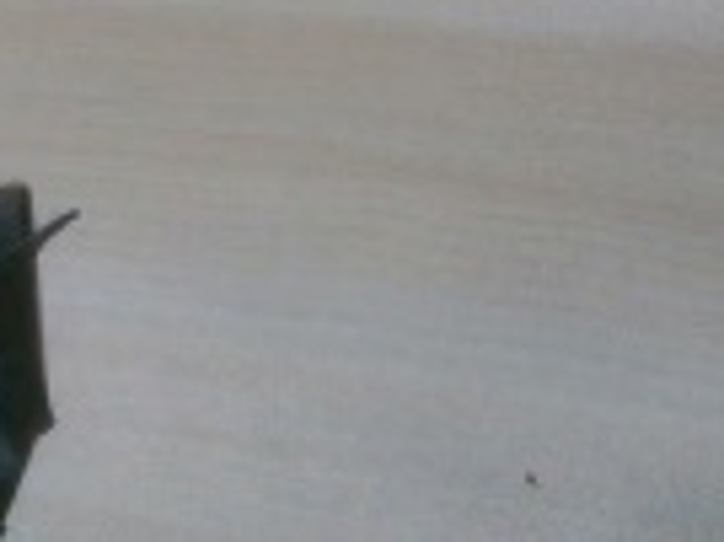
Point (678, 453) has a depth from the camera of 0.133 m.
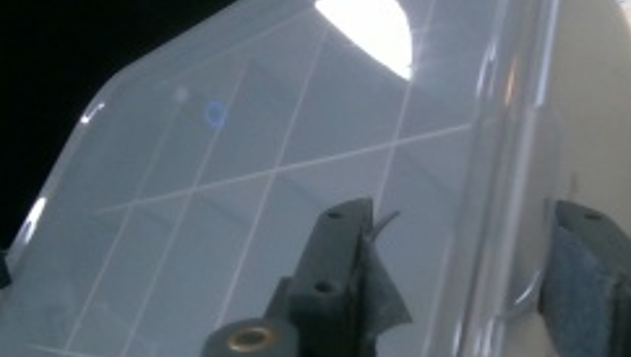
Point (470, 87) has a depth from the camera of 0.161 m.
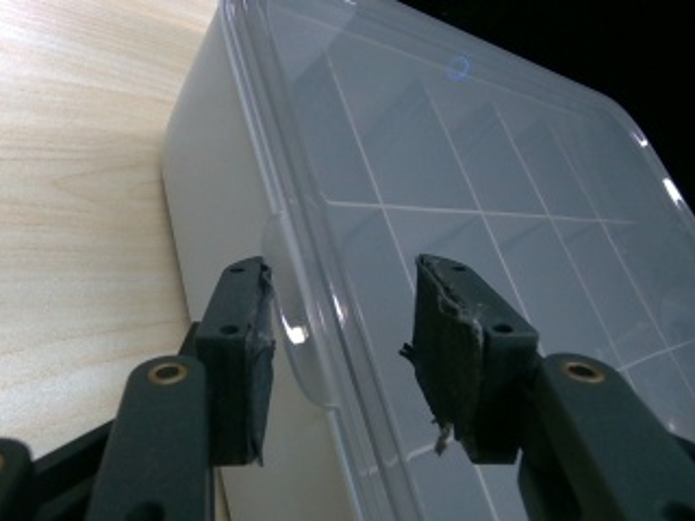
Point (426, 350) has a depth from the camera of 0.094 m.
